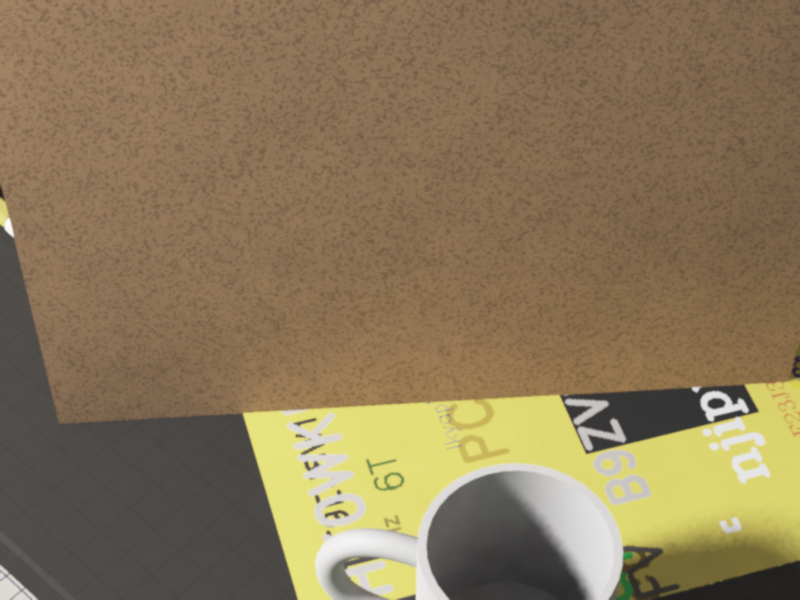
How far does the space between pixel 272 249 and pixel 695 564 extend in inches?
7.90

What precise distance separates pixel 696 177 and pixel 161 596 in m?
0.252

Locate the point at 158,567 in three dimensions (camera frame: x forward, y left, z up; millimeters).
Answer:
(653, 92, -102)

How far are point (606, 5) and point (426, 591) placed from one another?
0.199 m

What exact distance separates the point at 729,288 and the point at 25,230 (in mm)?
267

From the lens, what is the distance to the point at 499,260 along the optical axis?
0.642m

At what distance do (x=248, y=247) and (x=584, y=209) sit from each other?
0.404ft

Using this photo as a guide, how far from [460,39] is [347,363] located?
0.555ft

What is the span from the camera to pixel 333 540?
23.21 inches

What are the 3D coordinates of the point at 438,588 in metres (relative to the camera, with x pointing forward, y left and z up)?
(0.559, -0.013, -0.094)

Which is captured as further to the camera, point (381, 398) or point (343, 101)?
point (381, 398)

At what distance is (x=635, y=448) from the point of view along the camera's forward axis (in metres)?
0.690

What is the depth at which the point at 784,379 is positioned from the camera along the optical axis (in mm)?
711

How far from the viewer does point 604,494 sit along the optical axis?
675mm

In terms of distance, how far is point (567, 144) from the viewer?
59.9 centimetres

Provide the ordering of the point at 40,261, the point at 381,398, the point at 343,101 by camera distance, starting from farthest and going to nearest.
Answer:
the point at 381,398 > the point at 40,261 > the point at 343,101

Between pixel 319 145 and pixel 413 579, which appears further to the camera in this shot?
pixel 413 579

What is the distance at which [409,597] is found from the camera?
645mm

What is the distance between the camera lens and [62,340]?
0.658 metres

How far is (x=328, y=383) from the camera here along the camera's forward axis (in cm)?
69.0

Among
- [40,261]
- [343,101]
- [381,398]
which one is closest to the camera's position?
[343,101]

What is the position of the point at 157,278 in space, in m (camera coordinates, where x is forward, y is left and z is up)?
(0.636, 0.090, 0.008)

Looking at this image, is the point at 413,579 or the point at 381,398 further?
the point at 381,398
